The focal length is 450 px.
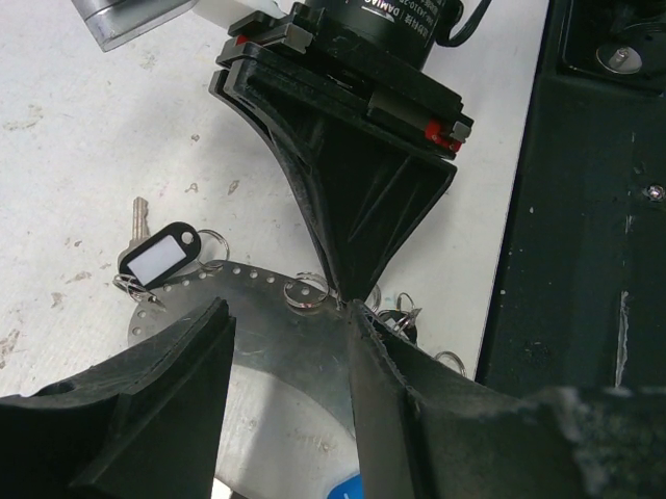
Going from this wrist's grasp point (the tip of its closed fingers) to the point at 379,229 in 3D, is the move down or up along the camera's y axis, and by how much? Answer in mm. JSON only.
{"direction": "up", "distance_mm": 28}

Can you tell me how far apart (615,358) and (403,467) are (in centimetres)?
22.1

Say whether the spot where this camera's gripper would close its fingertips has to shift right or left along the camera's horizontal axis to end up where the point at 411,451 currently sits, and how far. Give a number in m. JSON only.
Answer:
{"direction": "right", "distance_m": 0.026}

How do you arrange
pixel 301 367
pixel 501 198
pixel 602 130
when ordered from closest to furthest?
pixel 301 367, pixel 501 198, pixel 602 130

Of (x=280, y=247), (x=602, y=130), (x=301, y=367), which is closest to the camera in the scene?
(x=301, y=367)

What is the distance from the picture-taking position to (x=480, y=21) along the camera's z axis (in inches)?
13.36

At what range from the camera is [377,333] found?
0.108 m

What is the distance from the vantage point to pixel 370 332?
0.109m

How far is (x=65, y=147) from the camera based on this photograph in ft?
0.875

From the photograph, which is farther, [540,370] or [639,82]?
[639,82]

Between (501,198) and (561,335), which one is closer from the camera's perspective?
(561,335)

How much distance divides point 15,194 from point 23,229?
25 millimetres

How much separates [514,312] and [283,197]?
14.1cm

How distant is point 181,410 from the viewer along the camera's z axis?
0.293ft

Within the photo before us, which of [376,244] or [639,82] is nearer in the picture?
[376,244]

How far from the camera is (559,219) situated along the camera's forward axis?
0.271m

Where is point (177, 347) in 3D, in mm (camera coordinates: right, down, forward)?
(-34, 21, 95)

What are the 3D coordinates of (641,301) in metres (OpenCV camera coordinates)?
(0.165, 0.028, 0.251)

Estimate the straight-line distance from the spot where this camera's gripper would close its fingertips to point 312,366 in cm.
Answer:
8.3

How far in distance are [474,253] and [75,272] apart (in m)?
0.219

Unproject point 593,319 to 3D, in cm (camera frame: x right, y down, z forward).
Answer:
(13.7, 3.7, 24.5)

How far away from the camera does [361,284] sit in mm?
212

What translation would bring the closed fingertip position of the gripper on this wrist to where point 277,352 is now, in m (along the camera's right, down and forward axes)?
(-0.012, 0.033, 0.075)

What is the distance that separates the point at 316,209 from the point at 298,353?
7.7cm

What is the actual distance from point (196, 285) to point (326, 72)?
12.9cm

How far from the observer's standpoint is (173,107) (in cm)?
28.6

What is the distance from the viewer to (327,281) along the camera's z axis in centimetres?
22.8
